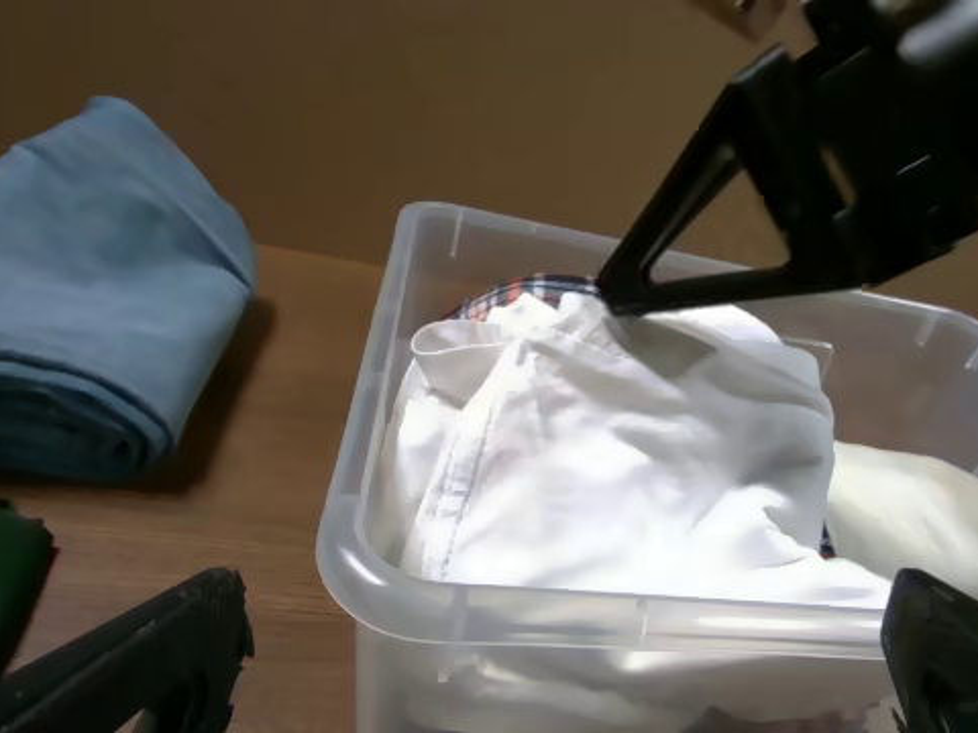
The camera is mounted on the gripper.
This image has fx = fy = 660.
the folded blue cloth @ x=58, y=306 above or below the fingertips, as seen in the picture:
above
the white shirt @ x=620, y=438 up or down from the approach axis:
down
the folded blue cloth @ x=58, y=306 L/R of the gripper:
left
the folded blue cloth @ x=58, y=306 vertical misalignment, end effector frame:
1.7 inches down
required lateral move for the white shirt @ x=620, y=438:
right
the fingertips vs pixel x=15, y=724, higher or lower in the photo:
higher
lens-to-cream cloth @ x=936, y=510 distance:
14.2 inches
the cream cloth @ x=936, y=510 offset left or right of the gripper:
7.9 inches right
